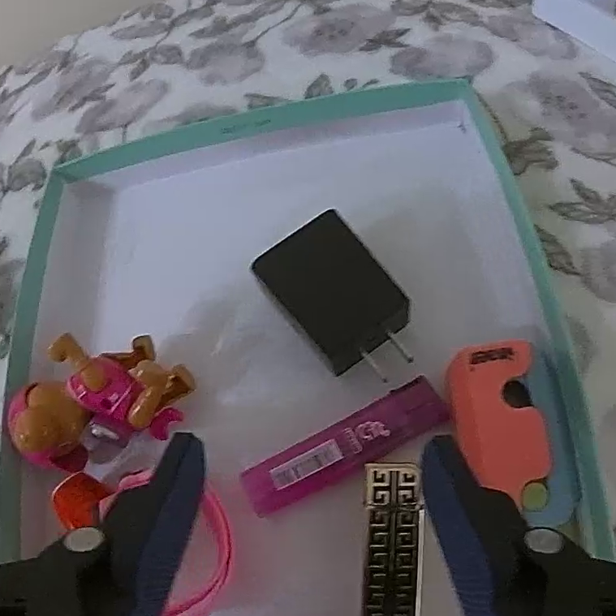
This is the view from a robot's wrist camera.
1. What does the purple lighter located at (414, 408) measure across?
0.019 meters.
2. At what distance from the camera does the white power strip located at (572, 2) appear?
0.255 meters.
